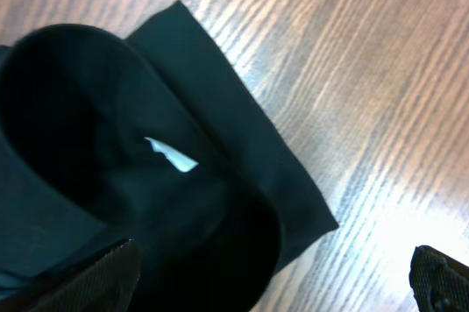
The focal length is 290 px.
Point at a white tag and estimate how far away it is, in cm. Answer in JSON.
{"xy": [183, 163], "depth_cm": 21.0}
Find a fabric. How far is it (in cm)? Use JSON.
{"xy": [99, 93], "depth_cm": 17.8}
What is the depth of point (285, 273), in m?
0.235
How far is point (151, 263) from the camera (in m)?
0.218
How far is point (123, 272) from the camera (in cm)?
8.5
